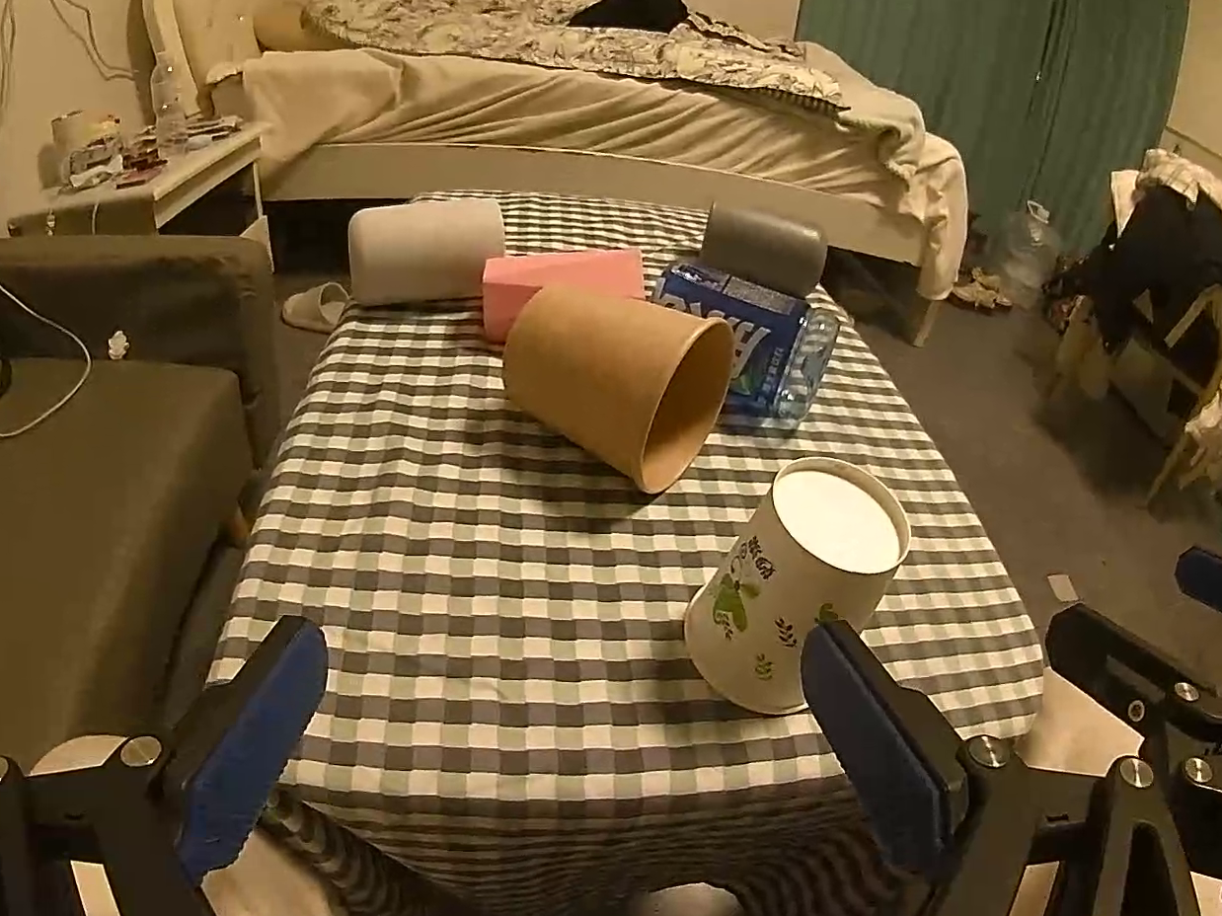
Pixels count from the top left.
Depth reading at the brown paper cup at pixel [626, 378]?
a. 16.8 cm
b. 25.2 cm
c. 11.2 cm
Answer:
b
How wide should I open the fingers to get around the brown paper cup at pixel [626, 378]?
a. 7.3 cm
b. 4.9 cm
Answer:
a
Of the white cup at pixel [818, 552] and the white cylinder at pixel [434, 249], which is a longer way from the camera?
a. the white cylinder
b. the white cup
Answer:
a
